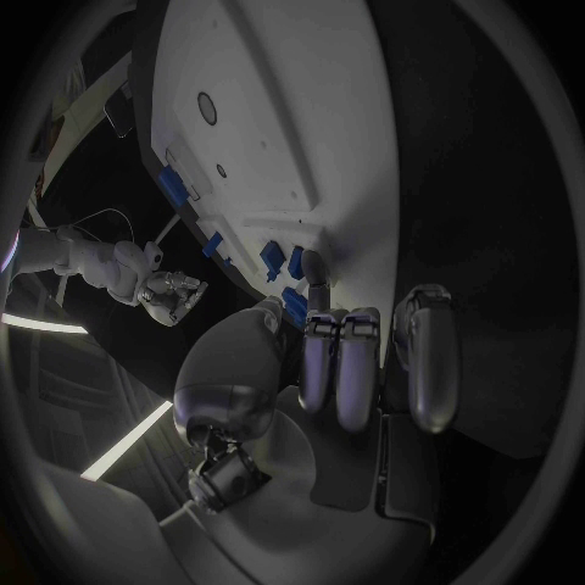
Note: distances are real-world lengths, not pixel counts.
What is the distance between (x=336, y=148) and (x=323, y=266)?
0.071 meters

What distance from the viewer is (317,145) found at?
7.6cm

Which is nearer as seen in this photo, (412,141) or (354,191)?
(412,141)

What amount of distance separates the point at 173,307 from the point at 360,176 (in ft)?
1.372

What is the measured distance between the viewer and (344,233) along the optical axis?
0.361ft

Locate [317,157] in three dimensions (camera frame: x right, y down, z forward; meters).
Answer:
(0.012, -0.061, 0.081)

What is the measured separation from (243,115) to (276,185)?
4.4cm

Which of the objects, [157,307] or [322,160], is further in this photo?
[157,307]

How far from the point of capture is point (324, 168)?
8.4cm

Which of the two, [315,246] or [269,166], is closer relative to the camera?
[269,166]

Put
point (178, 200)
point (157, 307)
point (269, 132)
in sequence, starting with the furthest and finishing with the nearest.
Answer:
point (157, 307)
point (178, 200)
point (269, 132)

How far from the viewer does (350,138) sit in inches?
2.49

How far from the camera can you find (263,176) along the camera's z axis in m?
0.104

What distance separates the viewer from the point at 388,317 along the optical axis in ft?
0.464

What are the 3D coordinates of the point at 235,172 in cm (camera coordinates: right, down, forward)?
(-5.0, -8.1, 11.9)

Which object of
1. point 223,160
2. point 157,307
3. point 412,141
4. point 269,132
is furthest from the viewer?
point 157,307

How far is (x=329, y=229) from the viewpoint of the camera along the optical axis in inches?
4.58

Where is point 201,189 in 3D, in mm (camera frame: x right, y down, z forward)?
(-118, -104, 173)

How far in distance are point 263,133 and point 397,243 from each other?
3.71 inches

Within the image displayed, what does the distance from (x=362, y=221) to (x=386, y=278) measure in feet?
0.137

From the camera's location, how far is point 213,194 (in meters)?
0.196

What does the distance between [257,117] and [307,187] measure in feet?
0.146

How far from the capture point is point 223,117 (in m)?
0.081
